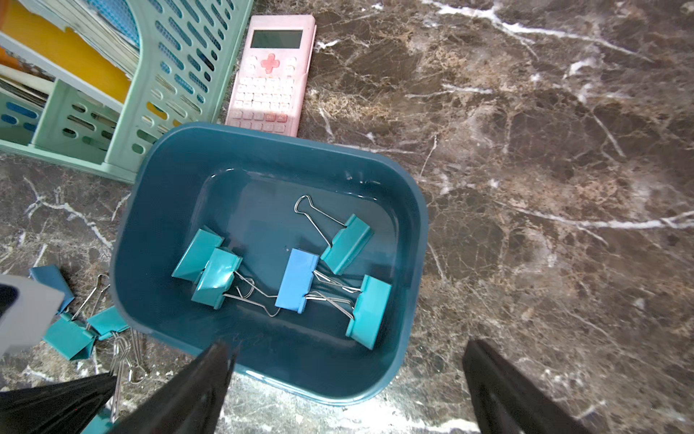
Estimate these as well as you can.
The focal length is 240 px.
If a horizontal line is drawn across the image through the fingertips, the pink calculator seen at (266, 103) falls above it.
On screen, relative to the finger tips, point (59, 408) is lower.
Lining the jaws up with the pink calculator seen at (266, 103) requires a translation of 8.5 cm to the left and 7.4 cm up.
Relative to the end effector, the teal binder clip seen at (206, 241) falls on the left.
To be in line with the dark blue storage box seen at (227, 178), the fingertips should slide 13.0 cm to the left.
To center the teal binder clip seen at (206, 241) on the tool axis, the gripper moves 14.1 cm to the left and 4.2 cm down.
